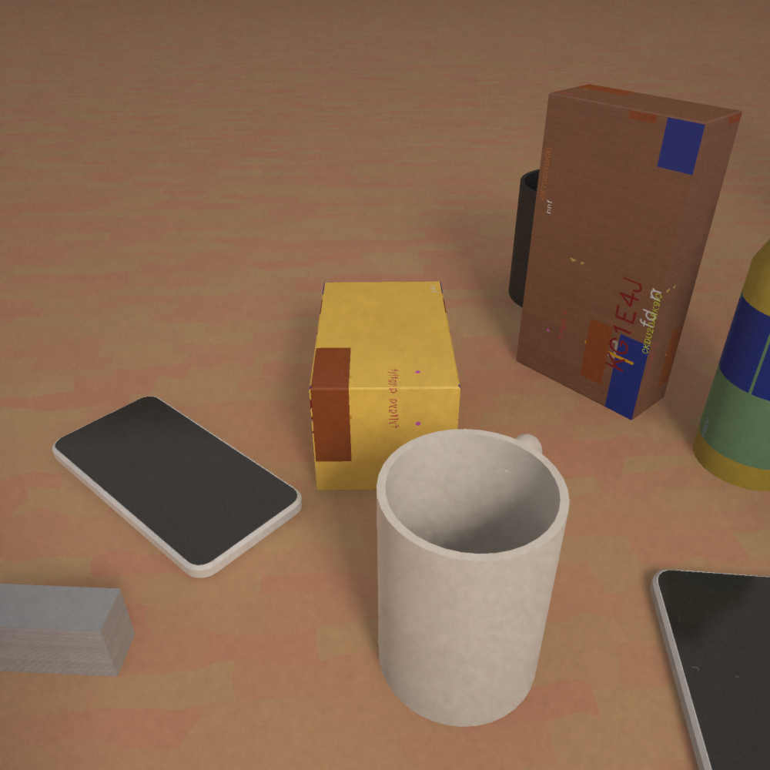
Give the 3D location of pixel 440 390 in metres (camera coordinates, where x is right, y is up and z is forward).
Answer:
(0.027, -0.003, 0.334)

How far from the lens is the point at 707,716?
0.841 feet

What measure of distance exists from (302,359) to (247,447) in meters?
0.10

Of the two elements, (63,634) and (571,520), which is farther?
(571,520)

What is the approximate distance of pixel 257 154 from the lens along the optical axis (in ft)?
2.95

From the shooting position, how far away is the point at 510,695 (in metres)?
0.26

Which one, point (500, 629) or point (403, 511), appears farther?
point (403, 511)

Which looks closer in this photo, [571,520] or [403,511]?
[403,511]

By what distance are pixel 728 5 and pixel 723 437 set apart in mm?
2671

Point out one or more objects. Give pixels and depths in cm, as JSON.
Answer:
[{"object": "mug", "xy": [461, 601], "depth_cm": 22.1}, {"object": "box", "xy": [378, 376], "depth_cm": 34.1}]

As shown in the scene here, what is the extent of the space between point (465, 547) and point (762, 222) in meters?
0.58

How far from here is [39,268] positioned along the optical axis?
1.993 feet

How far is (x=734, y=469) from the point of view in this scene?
36.8 cm

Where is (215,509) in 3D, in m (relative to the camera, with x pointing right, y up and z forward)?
(-0.086, -0.063, 0.347)

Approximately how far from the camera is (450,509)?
28.4cm

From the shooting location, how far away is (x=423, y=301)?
1.337ft

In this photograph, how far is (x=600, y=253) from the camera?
0.39 metres

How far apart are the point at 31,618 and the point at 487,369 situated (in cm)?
30.7
